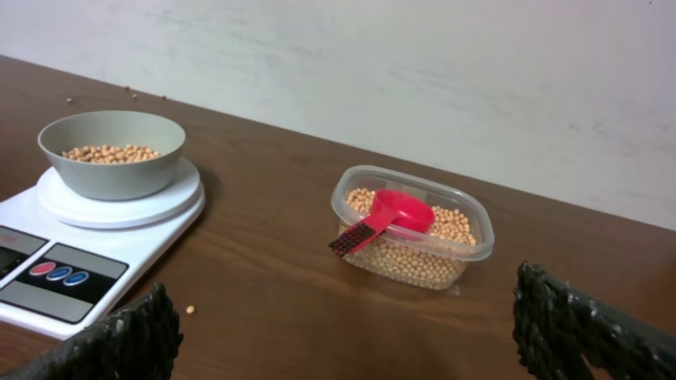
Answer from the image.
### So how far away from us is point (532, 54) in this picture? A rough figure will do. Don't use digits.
Fifty centimetres.

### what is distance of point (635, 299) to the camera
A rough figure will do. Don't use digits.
Forty centimetres.

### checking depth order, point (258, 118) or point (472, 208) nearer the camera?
Point (472, 208).

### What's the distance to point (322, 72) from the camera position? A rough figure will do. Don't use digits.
Fifty-seven centimetres.

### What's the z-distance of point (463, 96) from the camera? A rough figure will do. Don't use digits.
Fifty-five centimetres.

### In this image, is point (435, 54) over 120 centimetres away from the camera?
No.

